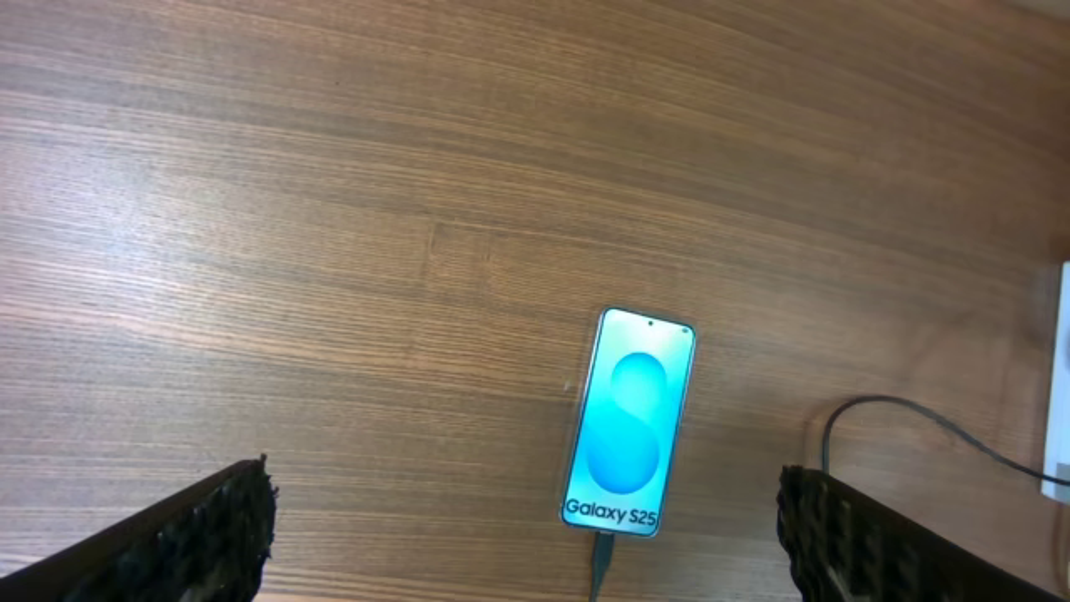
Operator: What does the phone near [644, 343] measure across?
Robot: 6.9 cm
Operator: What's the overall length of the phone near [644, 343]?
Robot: 14.6 cm
